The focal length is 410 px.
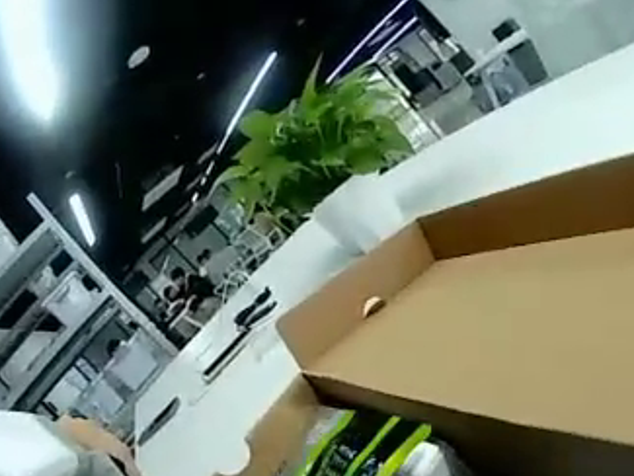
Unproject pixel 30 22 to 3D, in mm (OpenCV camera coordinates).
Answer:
(-1478, -1271, 1590)

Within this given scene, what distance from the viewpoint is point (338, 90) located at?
69.9 centimetres

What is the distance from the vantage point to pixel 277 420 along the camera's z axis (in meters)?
0.252

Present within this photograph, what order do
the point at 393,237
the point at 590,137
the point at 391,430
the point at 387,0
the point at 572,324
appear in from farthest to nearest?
the point at 387,0 → the point at 590,137 → the point at 393,237 → the point at 391,430 → the point at 572,324

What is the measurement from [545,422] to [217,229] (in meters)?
5.472

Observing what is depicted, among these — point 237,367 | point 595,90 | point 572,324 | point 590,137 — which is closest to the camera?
point 572,324

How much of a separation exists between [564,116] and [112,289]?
210.2 centimetres

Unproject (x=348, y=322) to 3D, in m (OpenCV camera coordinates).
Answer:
(0.023, 0.062, 0.295)

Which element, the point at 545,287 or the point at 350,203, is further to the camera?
the point at 350,203

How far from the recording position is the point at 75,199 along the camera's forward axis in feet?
11.602

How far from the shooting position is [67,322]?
6.373ft

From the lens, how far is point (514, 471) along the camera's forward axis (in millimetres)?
126

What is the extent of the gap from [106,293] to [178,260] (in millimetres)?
3221

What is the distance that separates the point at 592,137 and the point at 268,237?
517.1cm

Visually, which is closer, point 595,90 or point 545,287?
point 545,287

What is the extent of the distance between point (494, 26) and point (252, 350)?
5.183m

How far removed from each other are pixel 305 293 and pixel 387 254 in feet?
1.810

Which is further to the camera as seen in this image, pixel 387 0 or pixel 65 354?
pixel 387 0

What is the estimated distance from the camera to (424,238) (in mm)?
340

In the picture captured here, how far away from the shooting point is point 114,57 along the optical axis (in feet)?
8.642

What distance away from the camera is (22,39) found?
1647 mm

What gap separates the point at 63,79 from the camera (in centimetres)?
231.6

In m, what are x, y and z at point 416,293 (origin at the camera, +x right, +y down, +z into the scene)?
(0.073, 0.039, 0.292)
